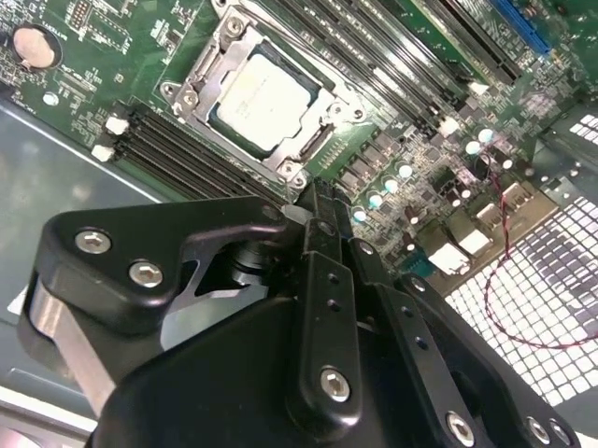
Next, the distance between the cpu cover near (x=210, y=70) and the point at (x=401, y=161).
12.4 centimetres.
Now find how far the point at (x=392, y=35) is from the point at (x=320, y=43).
3.7 centimetres.
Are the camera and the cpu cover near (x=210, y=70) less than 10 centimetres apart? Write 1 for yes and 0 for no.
0
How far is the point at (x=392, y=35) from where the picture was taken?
19.1 centimetres.
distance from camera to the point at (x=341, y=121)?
21.5 centimetres.
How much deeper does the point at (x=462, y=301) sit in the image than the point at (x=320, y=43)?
3.5 centimetres.
